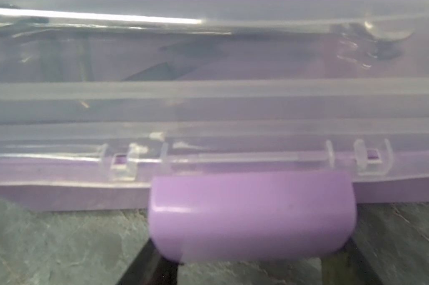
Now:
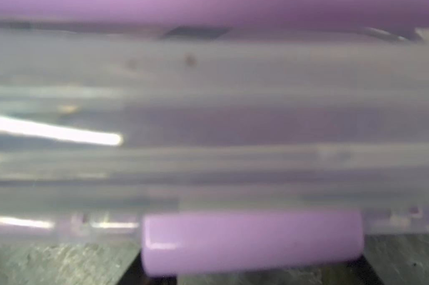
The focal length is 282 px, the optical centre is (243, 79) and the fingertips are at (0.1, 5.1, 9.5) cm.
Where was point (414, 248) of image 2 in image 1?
[425, 272]
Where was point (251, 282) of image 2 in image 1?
out of view
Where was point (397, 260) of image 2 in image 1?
[408, 283]
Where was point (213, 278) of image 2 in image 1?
out of view
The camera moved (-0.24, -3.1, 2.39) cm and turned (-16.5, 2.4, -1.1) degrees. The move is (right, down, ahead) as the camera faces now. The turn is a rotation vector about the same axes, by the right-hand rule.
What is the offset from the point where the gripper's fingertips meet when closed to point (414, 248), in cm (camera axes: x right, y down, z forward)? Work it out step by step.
In image 1: (425, 272)
Lens distortion: small
With the camera's turn undone = (425, 272) rotated by (16.5, -2.4, 1.1) degrees = (384, 170)
Parallax in y = 170 - 248 = -78 px
Pixels from centre = 170 - 79 = 91 px
Depth = (focal length * move down - pixels from centre * move ahead) / parallax = (282 * (-3.1) - 91 * 2.39) / (-78) = (-874.2 - 217.49) / (-78) = -1091.69 / (-78) = 14.0 cm
Right of the camera ~ 8.5 cm
Down from the camera ~ 7.9 cm
Offset = (right, down, depth) - fingertips = (8.5, 7.9, 14.0) - (0.1, 5.1, 9.5) = (8.4, 2.8, 4.5) cm
Between the fingers? no
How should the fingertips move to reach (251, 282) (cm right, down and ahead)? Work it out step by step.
In image 1: out of view, so can't triangulate
Depth ~ 13.0 cm
Right of the camera ~ 0.3 cm
Down from the camera ~ 8.8 cm
Offset = (right, down, depth) - fingertips = (0.3, 8.8, 13.0) - (0.1, 5.1, 9.5) = (0.2, 3.7, 3.5) cm
Between the fingers? no
